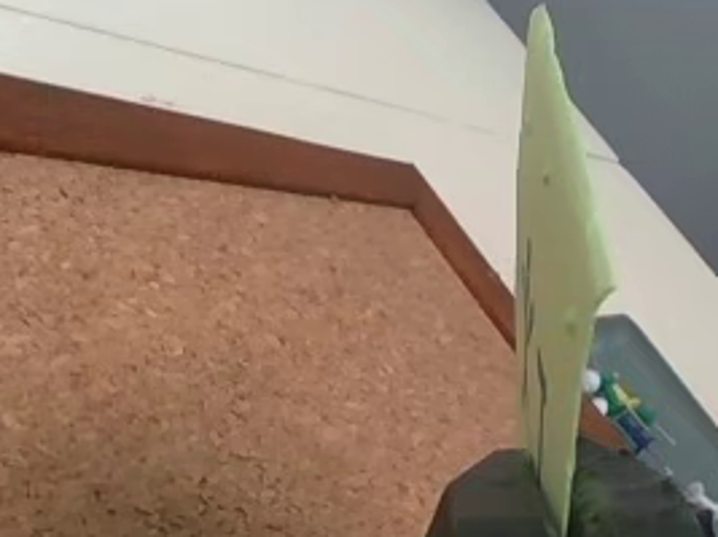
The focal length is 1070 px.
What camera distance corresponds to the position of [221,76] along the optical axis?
31.6 centimetres

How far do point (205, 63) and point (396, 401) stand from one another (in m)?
0.144

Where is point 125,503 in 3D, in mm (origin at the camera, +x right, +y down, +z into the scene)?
(-31, 32, 143)

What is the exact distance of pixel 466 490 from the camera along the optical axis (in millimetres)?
79

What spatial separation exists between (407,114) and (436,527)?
35.1 centimetres

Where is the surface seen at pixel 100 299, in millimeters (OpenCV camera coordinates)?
(-40, 5, 172)

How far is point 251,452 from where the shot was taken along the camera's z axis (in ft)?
0.554

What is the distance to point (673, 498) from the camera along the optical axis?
7.4cm

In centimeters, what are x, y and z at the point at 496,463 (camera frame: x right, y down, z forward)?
(1.2, 1.7, 8.8)

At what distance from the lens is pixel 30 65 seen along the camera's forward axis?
24.5cm

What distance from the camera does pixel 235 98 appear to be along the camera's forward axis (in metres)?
0.312

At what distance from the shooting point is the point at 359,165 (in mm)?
289

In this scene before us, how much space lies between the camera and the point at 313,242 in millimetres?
239

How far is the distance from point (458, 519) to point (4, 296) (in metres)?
0.103

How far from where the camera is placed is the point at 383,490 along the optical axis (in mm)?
186
